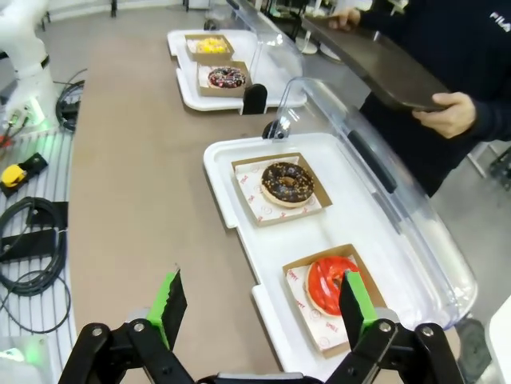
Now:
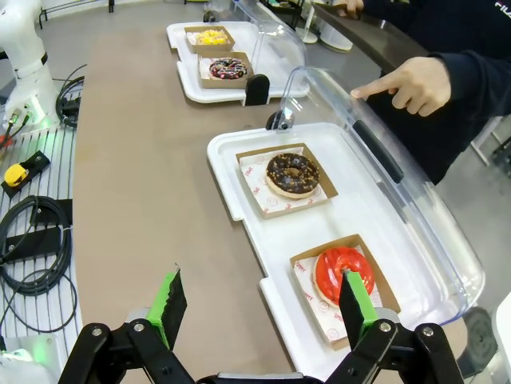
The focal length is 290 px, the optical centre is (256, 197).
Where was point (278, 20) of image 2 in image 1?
[277, 30]
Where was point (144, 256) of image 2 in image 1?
[138, 260]
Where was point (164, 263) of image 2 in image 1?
[158, 268]
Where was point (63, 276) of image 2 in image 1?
[57, 278]
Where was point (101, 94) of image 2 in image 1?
[100, 98]
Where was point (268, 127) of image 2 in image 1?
[264, 136]
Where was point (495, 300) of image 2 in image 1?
[488, 312]
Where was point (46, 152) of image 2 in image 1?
[44, 154]
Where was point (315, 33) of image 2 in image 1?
[315, 43]
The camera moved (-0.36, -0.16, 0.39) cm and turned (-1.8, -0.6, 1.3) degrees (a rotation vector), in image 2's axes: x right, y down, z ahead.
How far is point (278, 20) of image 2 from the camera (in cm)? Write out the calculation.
Match in image 1: (277, 30)
Lens distortion: too large to triangulate
Estimated depth ≈ 56.0 cm
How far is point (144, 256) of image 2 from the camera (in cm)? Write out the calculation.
Match in image 1: (138, 260)
Lens distortion: too large to triangulate
Estimated depth ≈ 39.9 cm
